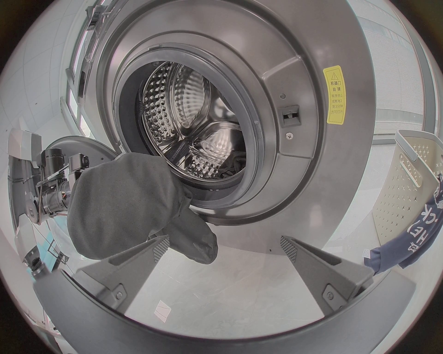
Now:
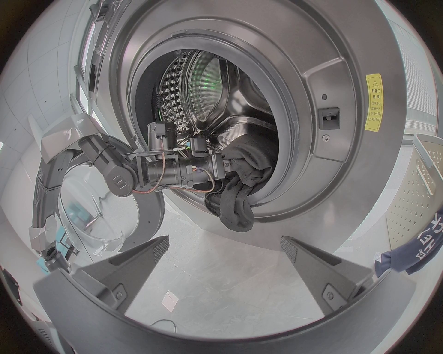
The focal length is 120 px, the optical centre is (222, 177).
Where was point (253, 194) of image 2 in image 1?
[229, 195]
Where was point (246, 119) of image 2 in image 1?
[228, 124]
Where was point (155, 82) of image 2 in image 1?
[138, 90]
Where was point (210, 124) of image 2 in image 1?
[194, 130]
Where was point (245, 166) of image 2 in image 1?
moved
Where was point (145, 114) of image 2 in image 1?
[129, 120]
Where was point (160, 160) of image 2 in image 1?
moved
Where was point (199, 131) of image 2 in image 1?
[183, 137]
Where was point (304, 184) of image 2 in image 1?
[276, 182]
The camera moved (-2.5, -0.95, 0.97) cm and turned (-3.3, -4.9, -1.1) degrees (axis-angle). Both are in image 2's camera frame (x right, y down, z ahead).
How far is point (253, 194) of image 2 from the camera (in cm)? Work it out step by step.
Same point in image 1: (229, 195)
Lens distortion: small
Without the rotation = (229, 195) rotated by (3.3, 4.9, 1.1) degrees = (239, 188)
Parallax in x = 239 - 253 = -14 px
Pixels from centre = 239 - 222 = 17 px
Depth = (focal length × move right - pixels from centre × move ahead) / parallax = (120 × (-2.5) - 17 × 0.97) / (-14) = (-300 - 16.49) / (-14) = -316.49 / (-14) = 22.6 cm
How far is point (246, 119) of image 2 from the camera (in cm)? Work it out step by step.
Same point in image 1: (228, 124)
Lens distortion: small
Without the rotation = (228, 124) rotated by (3.3, 4.9, 1.1) degrees = (240, 115)
Parallax in x = 240 - 246 = -6 px, too small to triangulate
Depth by eye ≈ 39.8 cm
